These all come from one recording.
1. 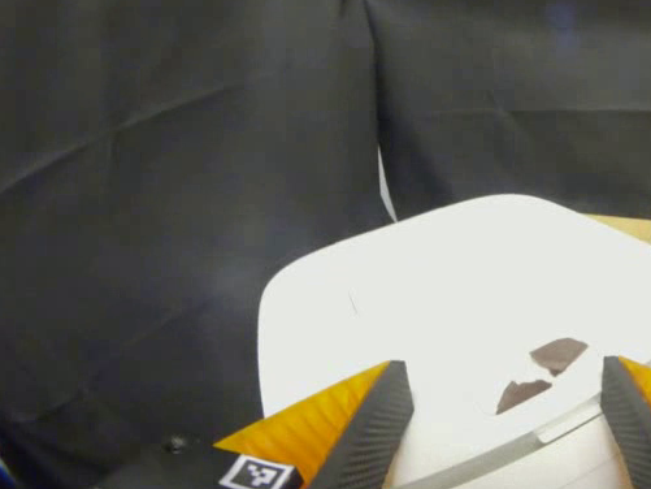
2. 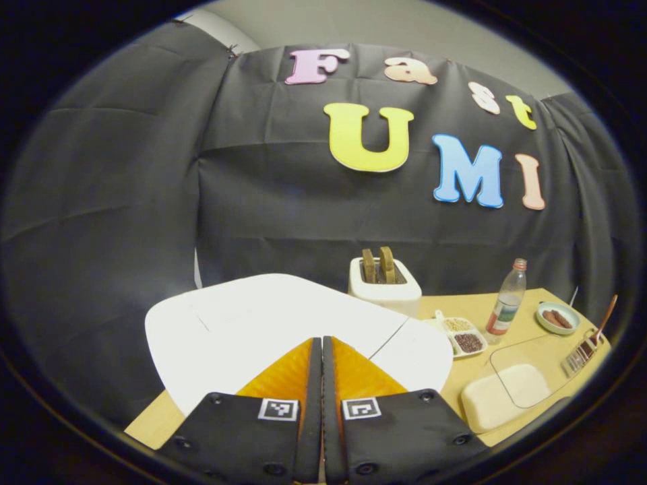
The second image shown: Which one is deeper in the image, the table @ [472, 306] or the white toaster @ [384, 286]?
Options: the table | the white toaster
the table
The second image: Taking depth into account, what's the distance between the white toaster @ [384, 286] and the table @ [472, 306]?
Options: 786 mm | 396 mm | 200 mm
396 mm
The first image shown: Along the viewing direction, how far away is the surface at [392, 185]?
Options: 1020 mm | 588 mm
1020 mm
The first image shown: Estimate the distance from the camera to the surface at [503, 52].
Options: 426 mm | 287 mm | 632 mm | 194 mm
632 mm
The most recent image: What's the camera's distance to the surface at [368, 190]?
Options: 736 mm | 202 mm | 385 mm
736 mm
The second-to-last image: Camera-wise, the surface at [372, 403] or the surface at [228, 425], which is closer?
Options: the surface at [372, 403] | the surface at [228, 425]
the surface at [372, 403]
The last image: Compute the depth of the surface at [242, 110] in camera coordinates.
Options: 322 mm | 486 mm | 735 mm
735 mm
